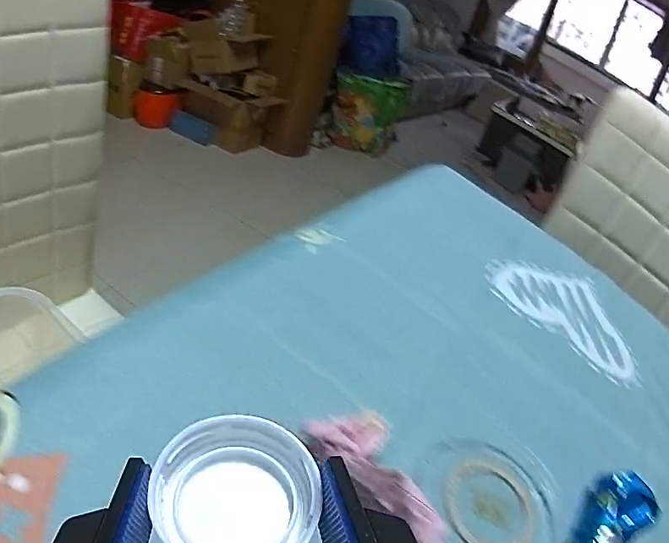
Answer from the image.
(1) Has the surface at 41,82 got more than 100cm of space between it and the camera?
Solution: No
(2) Estimate the distance that separates the blue foil wrapper near 607,527 and the surface at 452,427. Use centimeters. Leave out the unit.
Solution: 10.5
(3) Could you estimate how far the blue tablecloth near 237,350 is from the camera in centimeters? Leave out the unit.
Solution: 26.8
